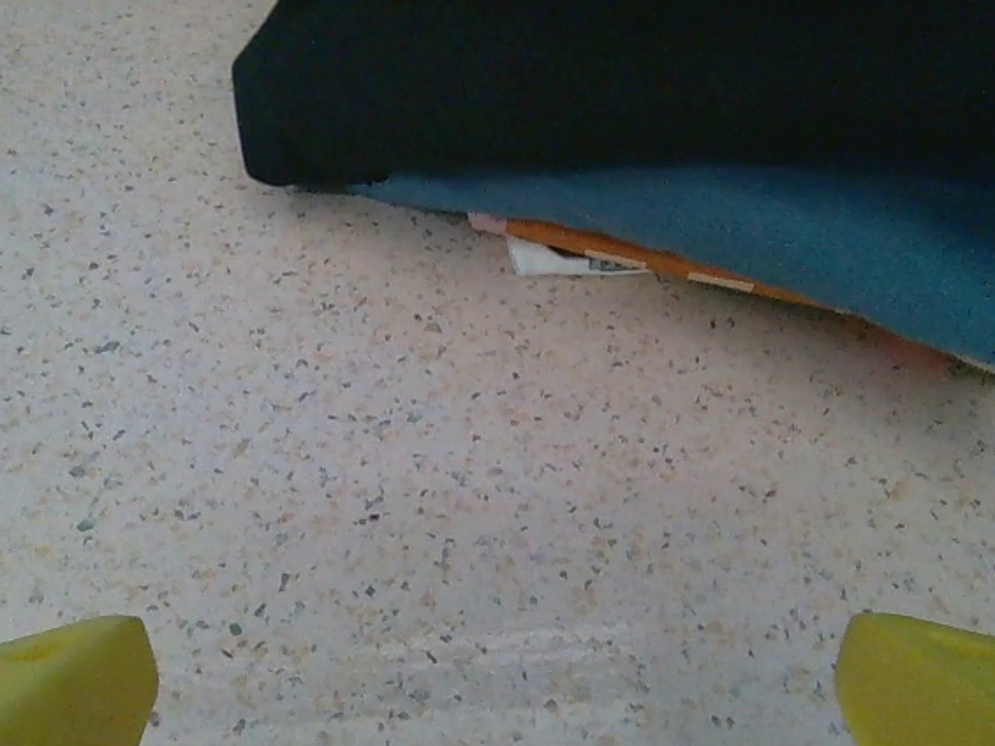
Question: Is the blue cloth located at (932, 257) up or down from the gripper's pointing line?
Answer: up

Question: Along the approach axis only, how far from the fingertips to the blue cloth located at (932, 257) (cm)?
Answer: 10.3 centimetres

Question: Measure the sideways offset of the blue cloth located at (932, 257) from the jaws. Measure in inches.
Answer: right: 4.4 inches

